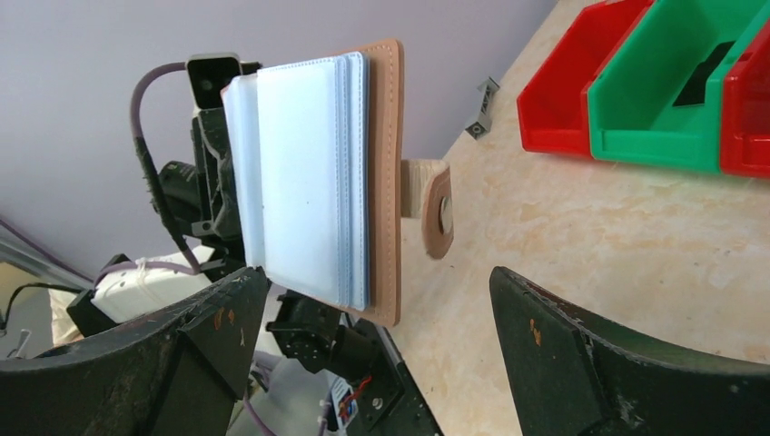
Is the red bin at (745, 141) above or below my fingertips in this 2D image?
above
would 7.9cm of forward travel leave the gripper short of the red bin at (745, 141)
yes
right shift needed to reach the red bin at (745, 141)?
yes
